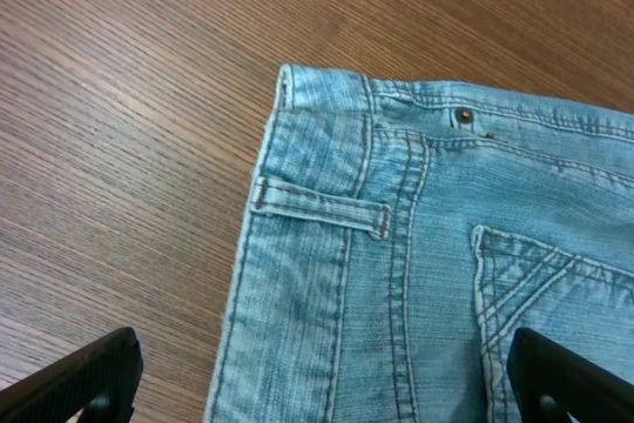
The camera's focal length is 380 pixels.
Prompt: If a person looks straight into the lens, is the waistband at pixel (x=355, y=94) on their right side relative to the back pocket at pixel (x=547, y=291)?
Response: yes

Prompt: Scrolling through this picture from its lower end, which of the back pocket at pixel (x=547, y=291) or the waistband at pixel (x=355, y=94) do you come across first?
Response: the back pocket

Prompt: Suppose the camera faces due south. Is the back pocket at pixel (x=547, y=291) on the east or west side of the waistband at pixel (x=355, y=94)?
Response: west

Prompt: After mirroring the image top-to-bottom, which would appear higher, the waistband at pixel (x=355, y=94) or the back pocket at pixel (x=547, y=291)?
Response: the back pocket

